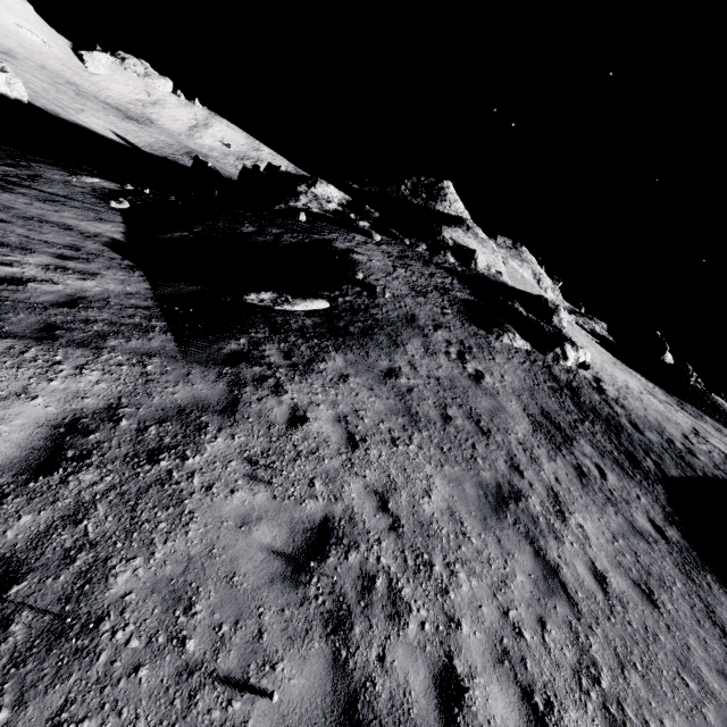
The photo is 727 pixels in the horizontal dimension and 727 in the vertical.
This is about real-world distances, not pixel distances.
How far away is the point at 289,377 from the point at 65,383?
3.60 metres

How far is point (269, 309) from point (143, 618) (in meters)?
8.62

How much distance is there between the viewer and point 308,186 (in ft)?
97.6

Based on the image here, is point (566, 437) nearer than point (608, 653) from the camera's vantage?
No

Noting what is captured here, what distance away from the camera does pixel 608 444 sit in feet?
40.7

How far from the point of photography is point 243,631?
3.29m

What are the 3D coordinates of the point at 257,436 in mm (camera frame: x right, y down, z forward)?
(-1620, 1117, 5543)

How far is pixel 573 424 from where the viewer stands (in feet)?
41.5

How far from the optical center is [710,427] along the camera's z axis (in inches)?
1187

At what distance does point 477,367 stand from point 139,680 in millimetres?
12350

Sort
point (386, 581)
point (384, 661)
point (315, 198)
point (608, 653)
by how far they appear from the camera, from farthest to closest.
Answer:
1. point (315, 198)
2. point (608, 653)
3. point (386, 581)
4. point (384, 661)

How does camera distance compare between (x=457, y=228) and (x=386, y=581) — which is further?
(x=457, y=228)

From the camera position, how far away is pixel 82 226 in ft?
40.1

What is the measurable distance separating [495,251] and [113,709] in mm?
38939

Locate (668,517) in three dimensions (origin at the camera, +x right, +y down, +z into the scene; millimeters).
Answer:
(8102, 4089, 9656)

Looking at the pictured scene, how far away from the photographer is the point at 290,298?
11727 millimetres

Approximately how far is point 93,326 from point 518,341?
1720cm

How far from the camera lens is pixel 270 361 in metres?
7.75

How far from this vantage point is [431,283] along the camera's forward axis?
71.4 feet

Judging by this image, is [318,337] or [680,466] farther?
[680,466]

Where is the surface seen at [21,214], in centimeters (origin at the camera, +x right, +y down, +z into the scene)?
(-972, -424, 1031)

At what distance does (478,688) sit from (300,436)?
3.83 metres

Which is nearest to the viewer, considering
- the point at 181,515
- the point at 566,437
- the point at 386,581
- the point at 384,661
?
the point at 384,661
